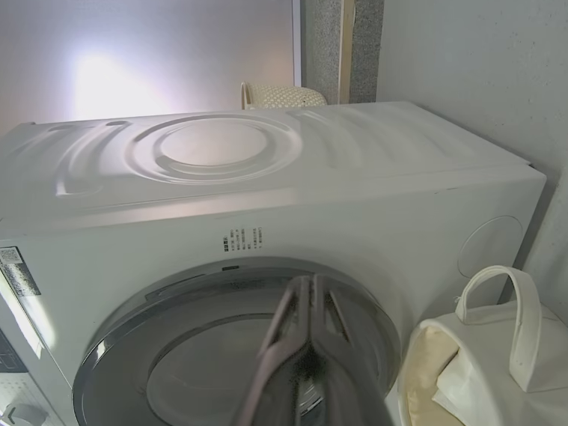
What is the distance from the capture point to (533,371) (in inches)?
13.21

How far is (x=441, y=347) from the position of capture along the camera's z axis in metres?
0.53

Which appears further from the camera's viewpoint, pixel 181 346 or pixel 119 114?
pixel 119 114

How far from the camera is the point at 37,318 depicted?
0.41 m

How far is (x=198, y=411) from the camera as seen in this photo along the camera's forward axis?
1.889ft

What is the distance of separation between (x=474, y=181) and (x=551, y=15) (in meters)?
0.24

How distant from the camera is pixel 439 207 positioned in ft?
1.43

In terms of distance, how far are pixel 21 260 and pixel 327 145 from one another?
1.295ft

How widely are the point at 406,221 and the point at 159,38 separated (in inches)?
36.05

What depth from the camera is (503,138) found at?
541 millimetres

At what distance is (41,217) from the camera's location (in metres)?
0.39

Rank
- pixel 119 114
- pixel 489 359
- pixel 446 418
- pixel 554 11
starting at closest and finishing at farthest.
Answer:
pixel 489 359 → pixel 554 11 → pixel 446 418 → pixel 119 114

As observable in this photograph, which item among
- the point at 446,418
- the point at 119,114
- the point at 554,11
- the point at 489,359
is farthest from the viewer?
the point at 119,114

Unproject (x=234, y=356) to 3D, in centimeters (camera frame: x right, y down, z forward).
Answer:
(-7.3, 21.3, 54.0)

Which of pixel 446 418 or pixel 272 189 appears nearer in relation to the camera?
pixel 272 189

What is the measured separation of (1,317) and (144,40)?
2.839 feet

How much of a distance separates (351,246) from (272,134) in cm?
24.4

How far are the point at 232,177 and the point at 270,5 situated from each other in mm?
798

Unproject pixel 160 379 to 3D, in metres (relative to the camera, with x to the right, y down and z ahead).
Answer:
(-0.172, 0.233, 0.513)

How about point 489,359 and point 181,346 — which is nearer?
point 489,359

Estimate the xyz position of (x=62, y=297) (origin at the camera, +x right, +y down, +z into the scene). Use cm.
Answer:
(-23.3, 9.0, 39.8)

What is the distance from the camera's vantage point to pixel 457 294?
51.3cm

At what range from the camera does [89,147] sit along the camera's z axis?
54.5cm
